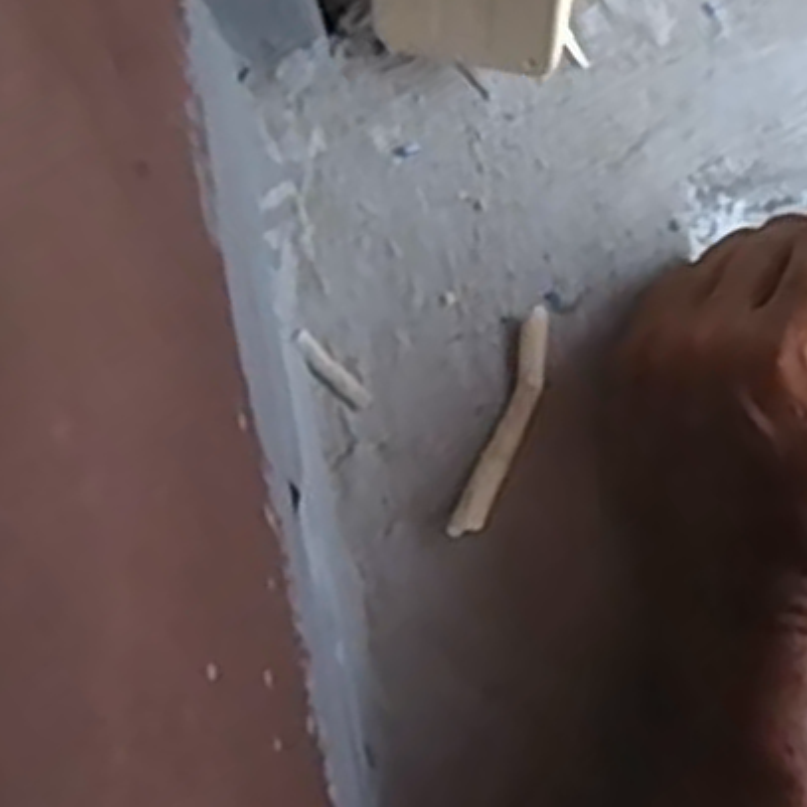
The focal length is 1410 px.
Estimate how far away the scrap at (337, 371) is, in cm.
42.9
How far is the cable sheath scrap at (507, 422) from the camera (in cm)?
44.1
